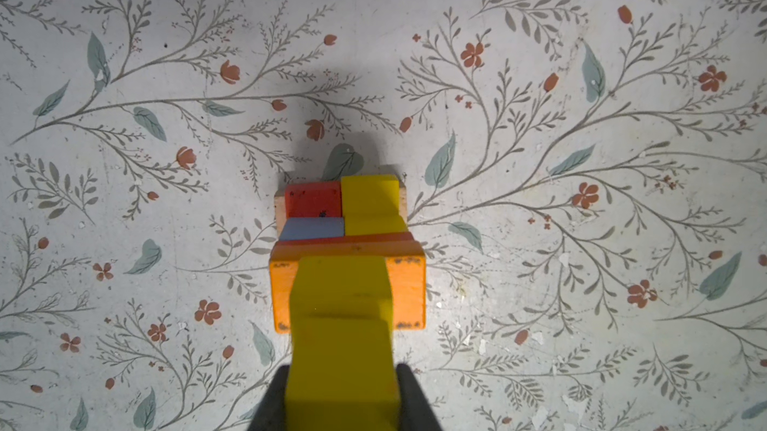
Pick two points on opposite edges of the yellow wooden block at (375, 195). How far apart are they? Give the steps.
Real span: about 3.0 cm
Edges: (342, 197), (399, 194)
Span in pixels = sqrt((399 - 342)^2 + (197 - 194)^2) = 57 px
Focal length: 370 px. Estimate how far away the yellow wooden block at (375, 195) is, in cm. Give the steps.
Distance = focal length * real span / span in pixels = 370 * 3.0 / 57 = 19.5 cm
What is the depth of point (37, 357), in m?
0.240
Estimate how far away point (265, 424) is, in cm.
7.3
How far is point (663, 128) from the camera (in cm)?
21.4
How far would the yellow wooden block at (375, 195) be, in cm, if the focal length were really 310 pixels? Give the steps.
Distance = focal length * real span / span in pixels = 310 * 3.0 / 57 = 16.3 cm
